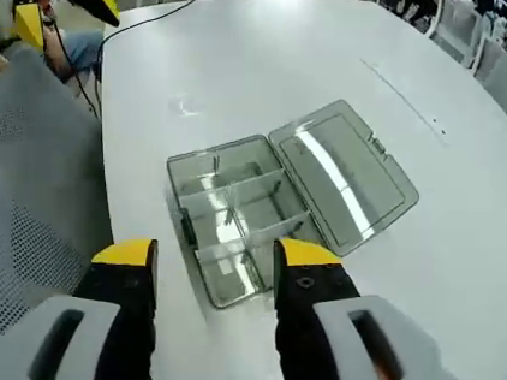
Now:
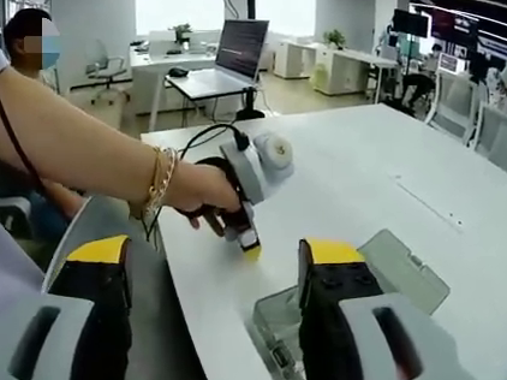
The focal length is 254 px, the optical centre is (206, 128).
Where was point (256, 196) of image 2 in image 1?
moved
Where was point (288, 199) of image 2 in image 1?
[243, 64]
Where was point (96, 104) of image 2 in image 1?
hidden
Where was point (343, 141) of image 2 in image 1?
[319, 23]
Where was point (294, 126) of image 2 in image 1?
[267, 4]
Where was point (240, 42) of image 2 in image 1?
out of view
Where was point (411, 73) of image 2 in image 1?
out of view
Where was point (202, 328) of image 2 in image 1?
[119, 190]
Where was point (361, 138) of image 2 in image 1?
[341, 24]
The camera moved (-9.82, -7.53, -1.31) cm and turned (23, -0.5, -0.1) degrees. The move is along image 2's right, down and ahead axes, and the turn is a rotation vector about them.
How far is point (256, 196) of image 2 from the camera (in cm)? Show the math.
Same point in image 1: it moved, so can't triangulate
Estimated depth ~ 30.4 cm
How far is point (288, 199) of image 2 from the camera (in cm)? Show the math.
Same point in image 1: (243, 64)
Lens distortion: too large to triangulate
Estimated depth ~ 50.1 cm
